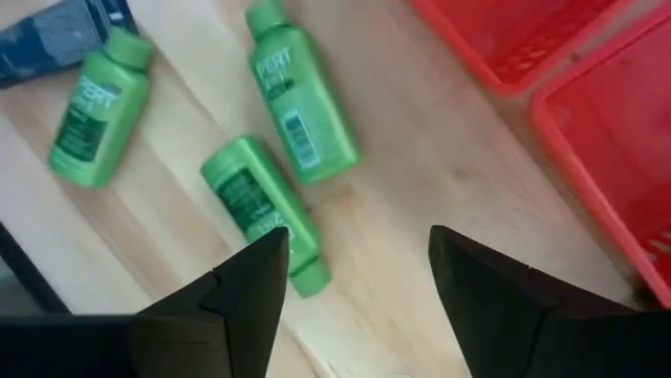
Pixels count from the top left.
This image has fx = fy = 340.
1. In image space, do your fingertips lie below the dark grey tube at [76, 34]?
Yes.
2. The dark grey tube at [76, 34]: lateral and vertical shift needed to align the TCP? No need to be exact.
The in-plane displacement between the gripper axis and the dark grey tube at [76, 34] amounts to 0.17 meters left and 0.07 meters up.
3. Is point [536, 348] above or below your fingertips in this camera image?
Point [536, 348] appears below the fingertips in the camera image.
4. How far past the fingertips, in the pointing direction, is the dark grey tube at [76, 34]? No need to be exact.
The approach depth from the fingertips to the dark grey tube at [76, 34] is about 0.13 meters.
